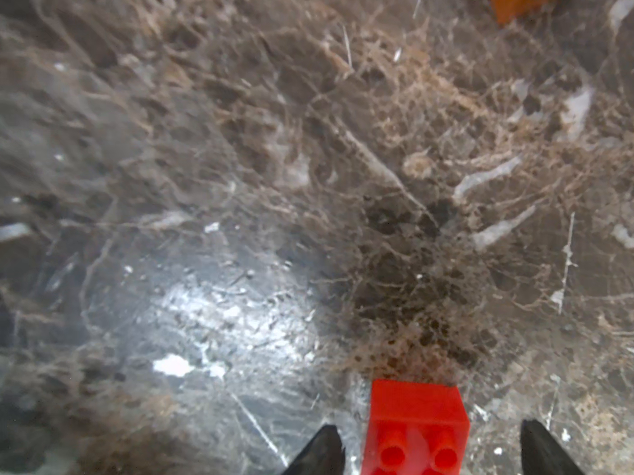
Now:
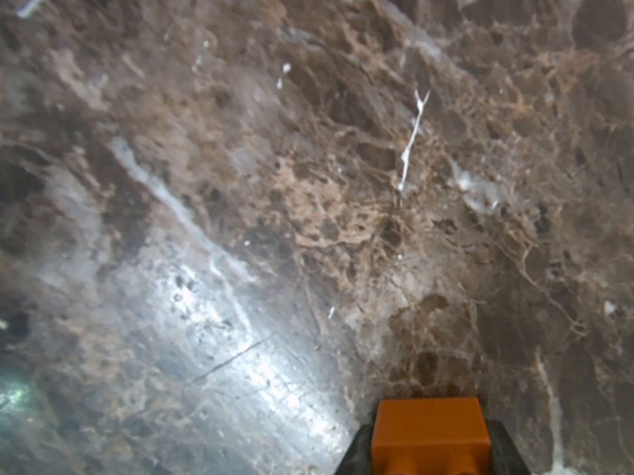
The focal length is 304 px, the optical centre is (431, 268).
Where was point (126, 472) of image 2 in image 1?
[194, 107]
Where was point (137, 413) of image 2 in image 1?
[171, 14]
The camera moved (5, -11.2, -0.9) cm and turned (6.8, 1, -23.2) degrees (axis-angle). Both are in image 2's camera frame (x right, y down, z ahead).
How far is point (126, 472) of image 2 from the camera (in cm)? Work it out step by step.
Match in image 1: (194, 107)
Lens distortion: small, but non-square pixels can throw off triangulation
Depth ≈ 9.4 cm
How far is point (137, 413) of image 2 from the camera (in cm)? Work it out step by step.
Match in image 1: (171, 14)
Lens distortion: small, but non-square pixels can throw off triangulation
Depth ≈ 9.1 cm
